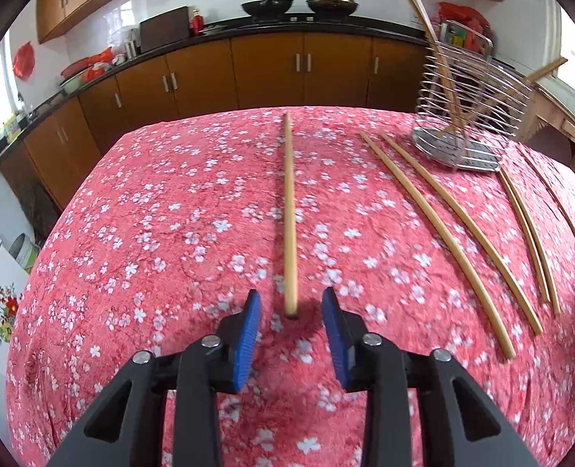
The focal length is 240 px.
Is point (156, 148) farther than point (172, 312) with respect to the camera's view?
Yes

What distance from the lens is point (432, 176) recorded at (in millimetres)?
189

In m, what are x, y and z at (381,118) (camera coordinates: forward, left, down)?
(0.284, -0.130, -0.161)

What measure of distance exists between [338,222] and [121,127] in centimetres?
170.1

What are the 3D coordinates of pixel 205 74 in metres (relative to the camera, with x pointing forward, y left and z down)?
(1.028, 0.454, -0.876)

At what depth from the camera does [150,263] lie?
0.146m

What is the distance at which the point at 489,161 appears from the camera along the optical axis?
0.675ft

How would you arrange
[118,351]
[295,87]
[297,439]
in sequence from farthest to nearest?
[295,87], [118,351], [297,439]

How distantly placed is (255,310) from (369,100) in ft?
4.780

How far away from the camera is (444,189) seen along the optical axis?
0.582ft

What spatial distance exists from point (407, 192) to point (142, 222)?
22.7 cm

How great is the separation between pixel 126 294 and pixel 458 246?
0.237 metres

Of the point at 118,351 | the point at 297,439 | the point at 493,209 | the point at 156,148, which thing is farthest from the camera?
the point at 156,148

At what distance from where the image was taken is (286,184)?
0.624ft

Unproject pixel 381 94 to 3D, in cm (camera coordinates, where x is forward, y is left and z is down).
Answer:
(115.2, -55.3, -83.1)

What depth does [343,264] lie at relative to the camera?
0.466 ft

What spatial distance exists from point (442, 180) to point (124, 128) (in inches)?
68.27

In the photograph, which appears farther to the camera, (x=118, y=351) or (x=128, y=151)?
(x=128, y=151)

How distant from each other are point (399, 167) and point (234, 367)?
0.219 meters

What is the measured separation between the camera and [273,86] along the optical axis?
112.6 cm

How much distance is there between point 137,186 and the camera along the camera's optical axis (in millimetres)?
205

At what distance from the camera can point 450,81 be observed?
0.152 meters

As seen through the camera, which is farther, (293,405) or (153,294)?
(153,294)
